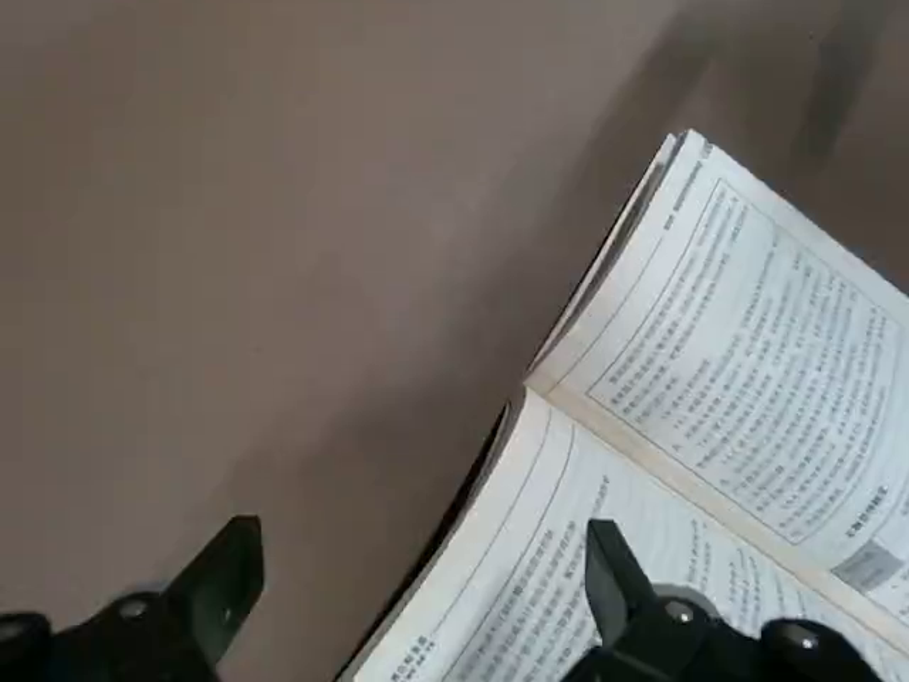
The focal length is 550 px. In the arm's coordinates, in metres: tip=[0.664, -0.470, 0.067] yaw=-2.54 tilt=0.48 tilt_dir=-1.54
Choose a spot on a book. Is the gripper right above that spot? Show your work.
Book: at (712, 397)
Spot straight below the gripper: (394, 520)
Error right in the image: about 0.128 m
Error up in the image: about 0.049 m
Image right, in the arm's axes = (cos(yaw), sin(yaw)) = (cos(-2.54), sin(-2.54)) = (-0.824, -0.566)
Image up, in the arm's axes = (-sin(yaw), cos(yaw)) = (0.566, -0.824)
Move = error right * image right + error up * image up = 0.128 * (-0.824, -0.566) + 0.049 * (0.566, -0.824) = (-0.078, -0.113) m
New position = tip + move = (0.664, -0.470) + (-0.078, -0.113) = (0.586, -0.583) m
Length of the move = sqrt((-0.078)^2 + (-0.113)^2) = 0.137 m
Lined up (within 0.02 m)? 0.137 >= 0.02, so no
